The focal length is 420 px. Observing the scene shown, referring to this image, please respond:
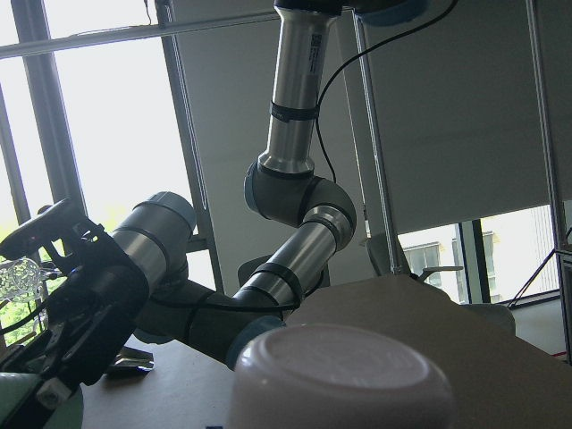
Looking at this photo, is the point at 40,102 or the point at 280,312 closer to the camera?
the point at 280,312

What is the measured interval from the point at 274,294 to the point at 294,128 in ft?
0.969

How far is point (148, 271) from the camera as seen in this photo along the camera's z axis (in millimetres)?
404

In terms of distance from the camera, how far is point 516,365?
0.718 meters

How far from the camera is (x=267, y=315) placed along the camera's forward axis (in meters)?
0.506

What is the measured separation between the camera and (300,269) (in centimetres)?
60.5

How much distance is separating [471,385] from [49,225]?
66.4 centimetres

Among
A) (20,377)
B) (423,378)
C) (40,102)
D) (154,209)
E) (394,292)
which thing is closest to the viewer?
(423,378)

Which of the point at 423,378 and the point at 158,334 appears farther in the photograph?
the point at 158,334

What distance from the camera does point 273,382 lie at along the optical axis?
0.786ft

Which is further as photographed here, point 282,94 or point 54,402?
point 282,94

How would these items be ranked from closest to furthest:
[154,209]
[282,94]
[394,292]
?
[154,209]
[282,94]
[394,292]

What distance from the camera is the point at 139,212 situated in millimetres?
454

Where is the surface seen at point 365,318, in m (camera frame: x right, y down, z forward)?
(0.202, 0.261, 1.070)

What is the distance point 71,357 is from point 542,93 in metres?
1.631

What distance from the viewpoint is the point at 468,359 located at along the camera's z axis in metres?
0.769

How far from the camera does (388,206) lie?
155.7cm

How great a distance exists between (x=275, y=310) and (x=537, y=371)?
48.3 cm

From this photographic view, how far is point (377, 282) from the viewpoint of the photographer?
1.372 metres

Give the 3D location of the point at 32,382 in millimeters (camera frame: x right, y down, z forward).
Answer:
(-175, 114, 285)

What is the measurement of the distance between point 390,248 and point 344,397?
1.363 meters

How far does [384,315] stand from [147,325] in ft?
2.346

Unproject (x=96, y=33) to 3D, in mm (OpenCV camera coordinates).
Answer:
(-630, -611, 1380)
